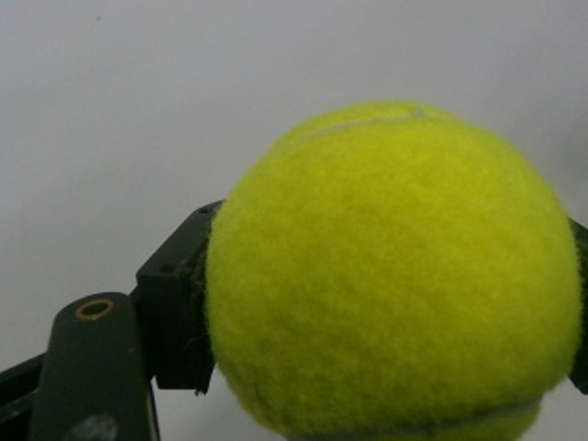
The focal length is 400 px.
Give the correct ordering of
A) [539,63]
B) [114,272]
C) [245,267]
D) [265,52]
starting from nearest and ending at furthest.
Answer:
[245,267], [114,272], [265,52], [539,63]

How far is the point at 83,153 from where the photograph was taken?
214mm

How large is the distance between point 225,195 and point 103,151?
6.6 cm

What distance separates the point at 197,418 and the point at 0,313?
0.321 ft

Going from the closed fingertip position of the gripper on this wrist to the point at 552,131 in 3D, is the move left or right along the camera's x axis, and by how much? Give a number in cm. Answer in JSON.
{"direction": "right", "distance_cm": 16.7}

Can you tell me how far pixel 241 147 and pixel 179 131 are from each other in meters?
0.035

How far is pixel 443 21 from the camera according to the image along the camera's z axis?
28.8cm

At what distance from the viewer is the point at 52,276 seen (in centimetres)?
19.3

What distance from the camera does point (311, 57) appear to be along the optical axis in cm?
25.7

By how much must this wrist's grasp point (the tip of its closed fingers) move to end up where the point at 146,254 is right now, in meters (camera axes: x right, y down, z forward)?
(-0.093, 0.010, 0.091)

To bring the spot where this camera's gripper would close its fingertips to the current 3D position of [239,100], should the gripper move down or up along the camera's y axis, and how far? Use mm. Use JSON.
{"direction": "up", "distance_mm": 78}

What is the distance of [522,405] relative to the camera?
58 millimetres

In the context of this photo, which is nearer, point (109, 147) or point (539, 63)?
point (109, 147)

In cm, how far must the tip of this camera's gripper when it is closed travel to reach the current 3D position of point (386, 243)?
5.6

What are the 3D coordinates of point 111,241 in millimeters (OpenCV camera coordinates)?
(-89, 10, 202)

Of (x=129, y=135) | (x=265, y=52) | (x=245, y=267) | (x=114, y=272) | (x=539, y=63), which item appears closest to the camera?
(x=245, y=267)

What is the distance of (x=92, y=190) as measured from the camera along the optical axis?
8.21 inches

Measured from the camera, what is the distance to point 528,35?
0.299 meters

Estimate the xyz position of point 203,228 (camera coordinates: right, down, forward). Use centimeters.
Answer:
(-2.0, 0.2, 9.0)

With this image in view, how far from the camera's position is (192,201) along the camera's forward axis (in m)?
0.215

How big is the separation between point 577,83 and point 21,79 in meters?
0.373

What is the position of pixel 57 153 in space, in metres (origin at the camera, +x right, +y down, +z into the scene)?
(-0.119, -0.034, 0.212)

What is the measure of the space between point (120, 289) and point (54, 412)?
154mm

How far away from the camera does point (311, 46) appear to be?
260 millimetres

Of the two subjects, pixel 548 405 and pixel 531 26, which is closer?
pixel 548 405

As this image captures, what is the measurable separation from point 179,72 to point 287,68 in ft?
0.213

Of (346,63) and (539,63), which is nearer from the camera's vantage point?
(346,63)
